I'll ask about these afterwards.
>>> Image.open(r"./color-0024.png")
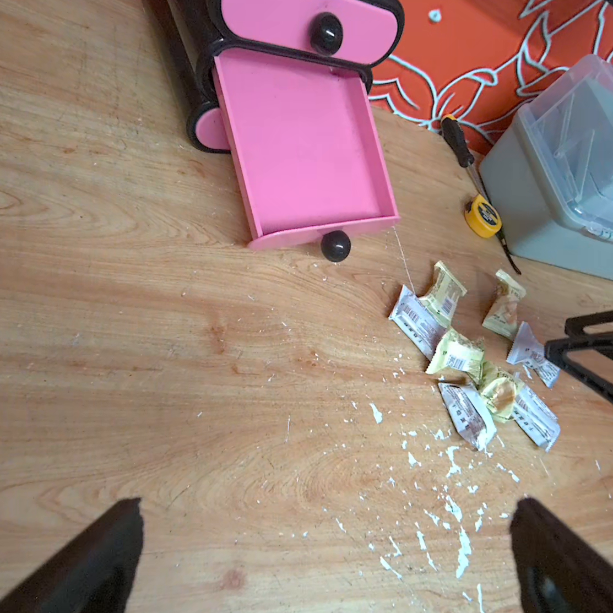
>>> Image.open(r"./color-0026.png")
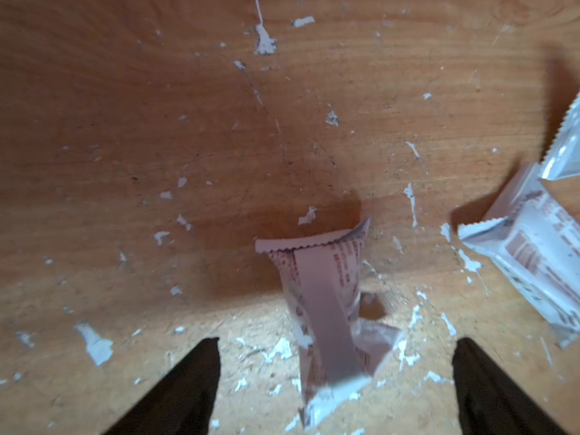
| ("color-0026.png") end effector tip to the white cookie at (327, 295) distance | 0.020 m. |
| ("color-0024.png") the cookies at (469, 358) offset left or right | 0.161 m to the right. |
